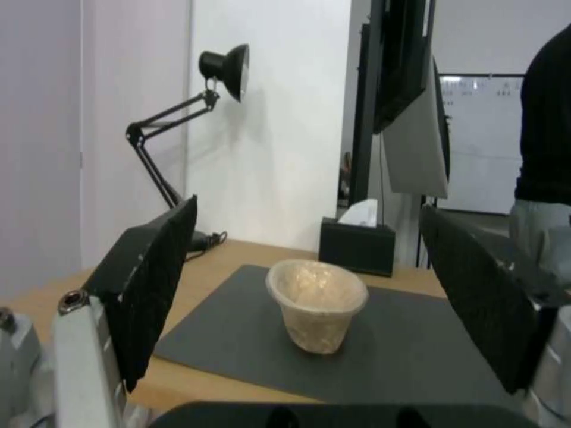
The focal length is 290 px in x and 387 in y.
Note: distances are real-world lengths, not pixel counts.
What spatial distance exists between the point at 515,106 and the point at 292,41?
2.626m

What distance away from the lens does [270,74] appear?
953 mm

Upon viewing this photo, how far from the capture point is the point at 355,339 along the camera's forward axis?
465 mm

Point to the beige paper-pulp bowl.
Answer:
[316, 303]

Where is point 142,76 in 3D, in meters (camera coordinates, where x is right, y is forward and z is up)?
(-0.494, 1.001, 0.364)

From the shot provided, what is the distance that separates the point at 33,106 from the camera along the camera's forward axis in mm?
872

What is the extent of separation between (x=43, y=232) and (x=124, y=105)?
1.353 ft

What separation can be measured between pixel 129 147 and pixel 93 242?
315 mm

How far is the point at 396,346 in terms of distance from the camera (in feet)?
1.478

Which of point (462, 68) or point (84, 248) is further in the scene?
point (462, 68)

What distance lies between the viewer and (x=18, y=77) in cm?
82.4

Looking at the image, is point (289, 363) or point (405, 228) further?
point (405, 228)

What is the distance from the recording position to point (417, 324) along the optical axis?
52.0 centimetres

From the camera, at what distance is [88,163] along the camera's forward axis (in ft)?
3.487

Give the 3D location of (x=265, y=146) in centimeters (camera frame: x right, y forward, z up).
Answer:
(-6.4, 97.3, 17.6)

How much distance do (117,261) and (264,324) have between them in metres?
0.416

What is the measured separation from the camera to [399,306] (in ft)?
1.939

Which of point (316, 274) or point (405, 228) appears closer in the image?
point (316, 274)
